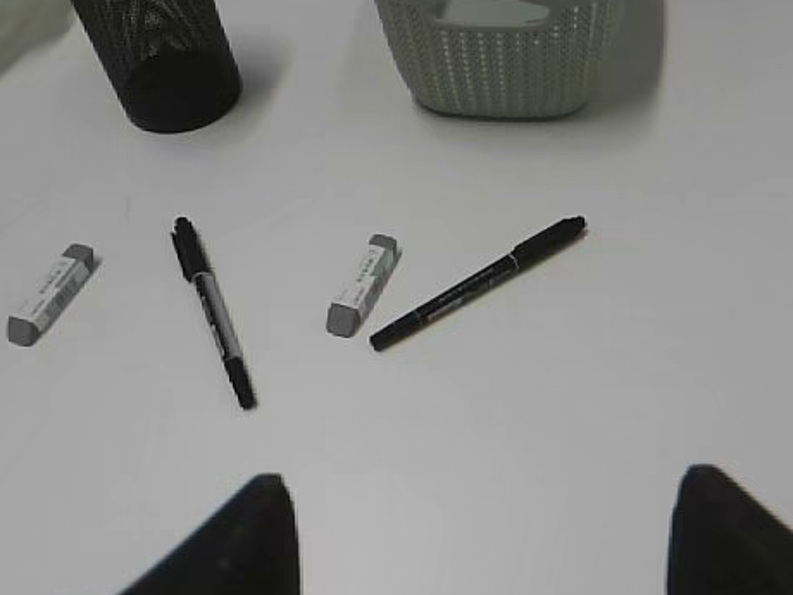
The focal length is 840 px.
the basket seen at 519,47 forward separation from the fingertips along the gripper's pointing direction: 400mm
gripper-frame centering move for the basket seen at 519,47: 26mm right; 36mm up
